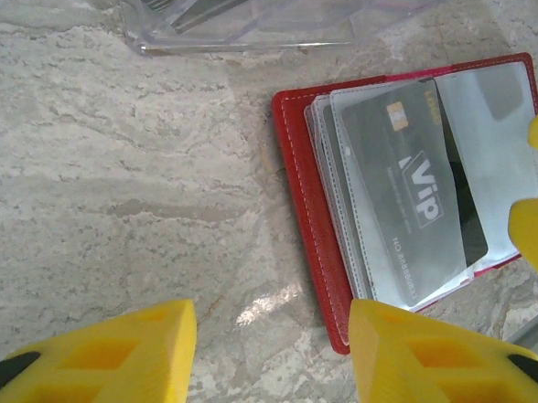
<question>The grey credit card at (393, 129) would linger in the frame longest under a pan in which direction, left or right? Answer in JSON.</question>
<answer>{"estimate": "right"}</answer>
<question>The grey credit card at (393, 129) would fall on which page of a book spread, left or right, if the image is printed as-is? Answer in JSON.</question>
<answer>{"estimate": "right"}</answer>
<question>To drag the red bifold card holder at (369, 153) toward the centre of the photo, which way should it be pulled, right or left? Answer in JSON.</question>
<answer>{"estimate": "left"}</answer>
